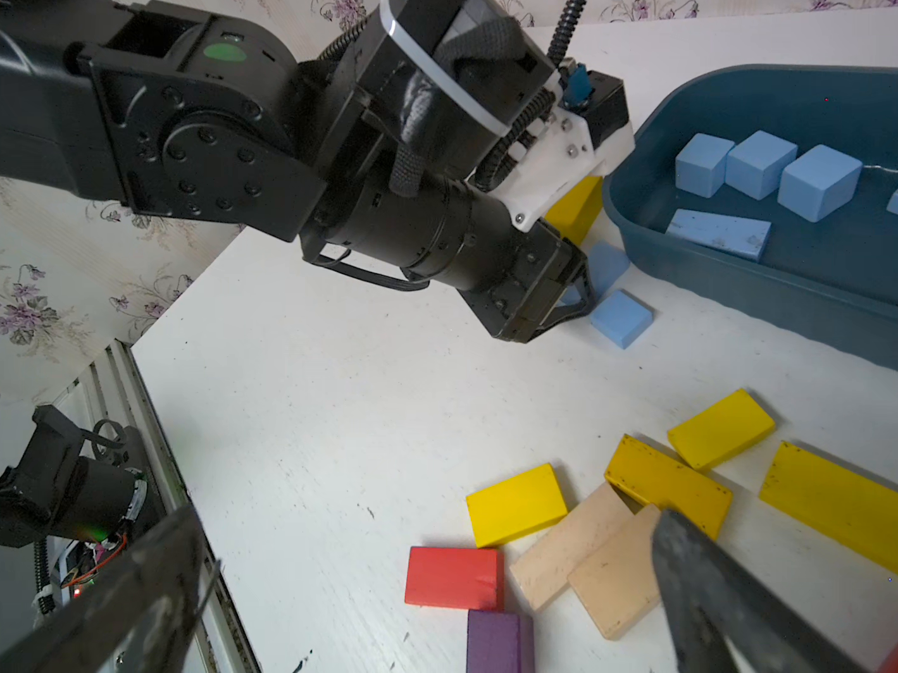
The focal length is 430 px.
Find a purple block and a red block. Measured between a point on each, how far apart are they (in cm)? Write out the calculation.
Purple block: at (500, 645), depth ≈ 22.3 cm
Red block: at (449, 576), depth ≈ 26.1 cm
Offset in the image plane ≈ 2.6 cm
Depth offset = 26.1 − 22.3 = 3.8 cm
Distance = √(offset in the image plane² + depth offset²) = √(2.6² + 3.8²) = 4.6 cm
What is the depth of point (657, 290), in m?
0.324
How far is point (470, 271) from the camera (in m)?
0.245
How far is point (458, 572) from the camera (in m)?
0.261
